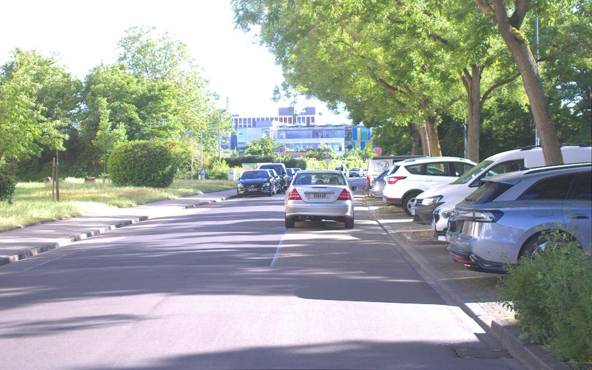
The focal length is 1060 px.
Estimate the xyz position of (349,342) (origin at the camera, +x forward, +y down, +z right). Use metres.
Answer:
(9.96, 1.51, 0.53)

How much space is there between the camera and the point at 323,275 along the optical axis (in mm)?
15652

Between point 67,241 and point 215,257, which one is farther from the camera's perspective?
point 67,241

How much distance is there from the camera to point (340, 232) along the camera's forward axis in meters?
25.9

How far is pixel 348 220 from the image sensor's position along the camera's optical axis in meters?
24.5

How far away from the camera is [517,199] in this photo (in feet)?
43.4

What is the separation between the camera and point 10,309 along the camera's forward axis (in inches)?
487

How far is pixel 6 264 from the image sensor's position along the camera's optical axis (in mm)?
18004

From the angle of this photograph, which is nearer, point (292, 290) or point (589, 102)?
point (292, 290)

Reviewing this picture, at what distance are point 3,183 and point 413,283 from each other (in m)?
22.9

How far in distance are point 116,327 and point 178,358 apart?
1919 mm

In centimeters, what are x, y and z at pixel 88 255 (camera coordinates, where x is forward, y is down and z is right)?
(2015, 140, -391)

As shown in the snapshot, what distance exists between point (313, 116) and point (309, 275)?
40851 mm

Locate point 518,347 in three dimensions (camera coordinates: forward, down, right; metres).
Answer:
(9.32, 1.45, 1.98)

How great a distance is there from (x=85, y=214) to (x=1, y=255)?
43.3 feet

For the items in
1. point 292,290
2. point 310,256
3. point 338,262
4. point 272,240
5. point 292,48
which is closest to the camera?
point 292,290

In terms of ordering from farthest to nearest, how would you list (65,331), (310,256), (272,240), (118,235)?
(118,235), (272,240), (310,256), (65,331)

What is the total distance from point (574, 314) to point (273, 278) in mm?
7600

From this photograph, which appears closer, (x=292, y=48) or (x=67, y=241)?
(x=67, y=241)

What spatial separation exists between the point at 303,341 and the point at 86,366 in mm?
2240

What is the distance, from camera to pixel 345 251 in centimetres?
2033

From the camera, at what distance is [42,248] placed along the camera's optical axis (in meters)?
21.5

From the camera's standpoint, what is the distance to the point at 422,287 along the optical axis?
14.5m
